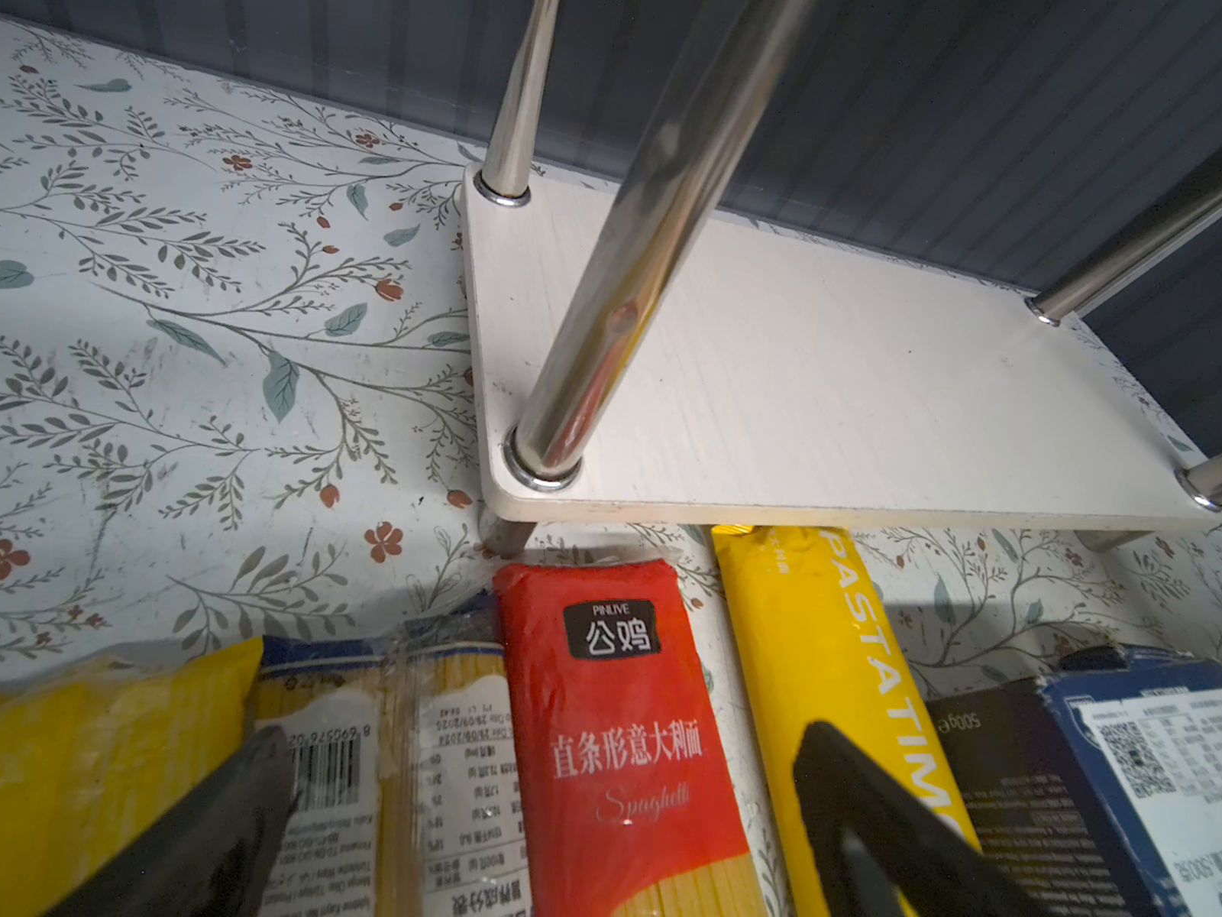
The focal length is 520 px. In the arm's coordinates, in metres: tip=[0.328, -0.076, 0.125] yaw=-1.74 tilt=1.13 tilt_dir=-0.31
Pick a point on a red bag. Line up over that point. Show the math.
Red bag: pixel (632, 819)
Going straight down, the gripper lands at: (463, 805)
Gap right in the image ≈ 0.055 m
Gap up in the image ≈ -0.003 m
Image right, in the arm's axes = (cos(yaw), sin(yaw)) = (cos(-1.74), sin(-1.74)) = (-0.168, -0.986)
Image up, in the arm's axes = (-sin(yaw), cos(yaw)) = (0.986, -0.168)
Move = gap right × image right + gap up × image up = 0.055 × (-0.168, -0.986) + (-0.003) × (0.986, -0.168) = (-0.012, -0.054) m
Target = tip + move = (0.328, -0.076) + (-0.012, -0.054) = (0.316, -0.130) m
Distance to move = √((-0.012)² + (-0.054)²) = 0.055 m
Lined up before moving (within 0.02 m)? 0.055 ≥ 0.02, so no
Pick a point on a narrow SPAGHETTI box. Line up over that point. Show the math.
Narrow SPAGHETTI box: pixel (1110, 759)
Going straight down, the gripper lands at: (463, 805)
Gap right in the image ≈ 0.225 m
Gap up in the image ≈ 0.011 m
Image right, in the arm's axes = (cos(yaw), sin(yaw)) = (cos(-1.74), sin(-1.74)) = (-0.168, -0.986)
Image up, in the arm's axes = (-sin(yaw), cos(yaw)) = (0.986, -0.168)
Move = gap right × image right + gap up × image up = 0.225 × (-0.168, -0.986) + 0.011 × (0.986, -0.168) = (-0.027, -0.224) m
Target = tip + move = (0.328, -0.076) + (-0.027, -0.224) = (0.301, -0.300) m
Distance to move = √((-0.027)² + (-0.224)²) = 0.226 m
Lined up before moving (within 0.02 m)? 0.226 ≥ 0.02, so no
